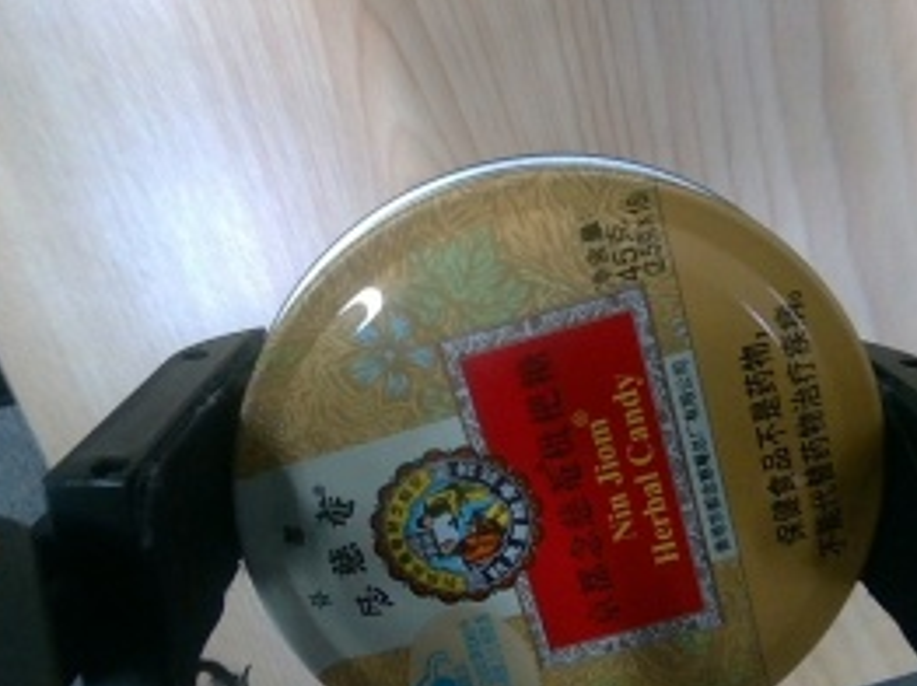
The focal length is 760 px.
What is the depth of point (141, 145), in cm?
19.9
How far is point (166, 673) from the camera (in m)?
0.072
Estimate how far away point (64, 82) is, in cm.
19.4
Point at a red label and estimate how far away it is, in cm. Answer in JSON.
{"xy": [561, 386], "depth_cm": 7.7}
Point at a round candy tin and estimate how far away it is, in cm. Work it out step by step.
Location: (561, 442)
Edge pixels: (239, 460), (880, 460)
Size in the image = 880 − 239 = 641 px
Physical size ≈ 6.9 cm
Distance from the camera = focal length × physical size ÷ size in the image = 760 × 6.9 ÷ 641 = 8.2 cm
